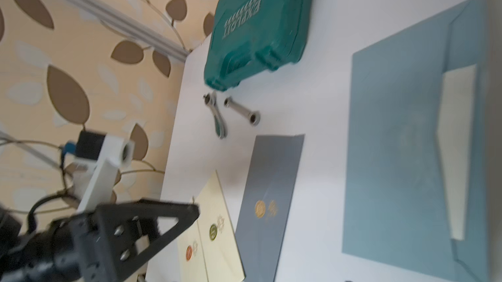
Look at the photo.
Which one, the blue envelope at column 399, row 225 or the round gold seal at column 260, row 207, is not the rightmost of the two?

the round gold seal

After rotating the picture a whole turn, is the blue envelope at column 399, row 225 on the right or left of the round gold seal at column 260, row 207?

right

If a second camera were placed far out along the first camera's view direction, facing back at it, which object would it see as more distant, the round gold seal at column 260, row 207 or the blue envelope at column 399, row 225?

the blue envelope

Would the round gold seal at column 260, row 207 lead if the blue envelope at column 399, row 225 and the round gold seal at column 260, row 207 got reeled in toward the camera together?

no

